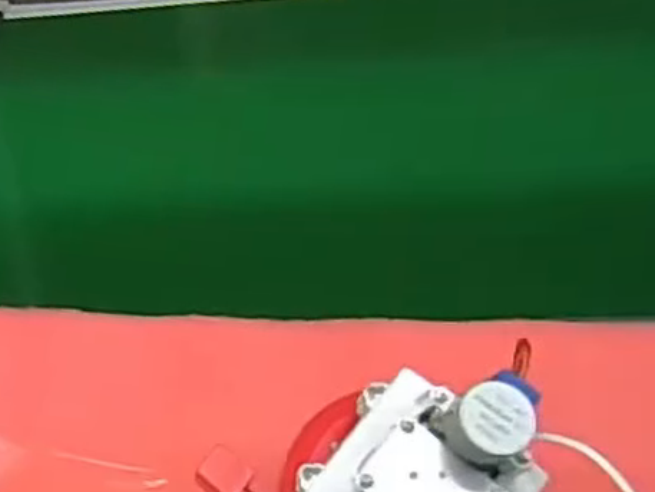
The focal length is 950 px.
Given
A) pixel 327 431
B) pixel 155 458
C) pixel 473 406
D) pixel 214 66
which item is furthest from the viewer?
pixel 214 66

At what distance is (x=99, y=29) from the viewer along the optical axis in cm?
97.7

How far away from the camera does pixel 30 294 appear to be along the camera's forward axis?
993 millimetres

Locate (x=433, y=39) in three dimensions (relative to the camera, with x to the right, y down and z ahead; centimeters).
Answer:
(9.6, -20.0, 96.3)

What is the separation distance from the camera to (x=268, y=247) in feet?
3.282

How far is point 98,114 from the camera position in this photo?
999 millimetres

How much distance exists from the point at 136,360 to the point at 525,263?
48.3 centimetres

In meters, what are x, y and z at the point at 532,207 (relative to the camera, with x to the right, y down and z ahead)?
(0.170, -0.035, 0.898)

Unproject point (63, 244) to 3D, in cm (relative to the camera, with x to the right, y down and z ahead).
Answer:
(-28.5, -0.1, 99.8)

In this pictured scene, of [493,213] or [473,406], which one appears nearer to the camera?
[473,406]

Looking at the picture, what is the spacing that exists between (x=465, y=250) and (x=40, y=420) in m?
0.545

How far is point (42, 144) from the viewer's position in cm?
97.7

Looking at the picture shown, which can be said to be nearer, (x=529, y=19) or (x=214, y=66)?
(x=529, y=19)

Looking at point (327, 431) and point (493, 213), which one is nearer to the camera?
point (327, 431)

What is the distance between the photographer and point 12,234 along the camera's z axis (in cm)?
98.0

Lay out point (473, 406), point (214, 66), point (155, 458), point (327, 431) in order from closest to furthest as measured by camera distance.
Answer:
1. point (473, 406)
2. point (327, 431)
3. point (155, 458)
4. point (214, 66)

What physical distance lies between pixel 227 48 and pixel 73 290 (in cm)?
30.9

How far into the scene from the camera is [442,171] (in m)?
0.955

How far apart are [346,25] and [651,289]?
1.272 feet

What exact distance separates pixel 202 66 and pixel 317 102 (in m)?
0.129

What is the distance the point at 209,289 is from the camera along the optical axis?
101.2 centimetres

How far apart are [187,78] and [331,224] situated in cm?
22.7

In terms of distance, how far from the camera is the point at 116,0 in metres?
0.854
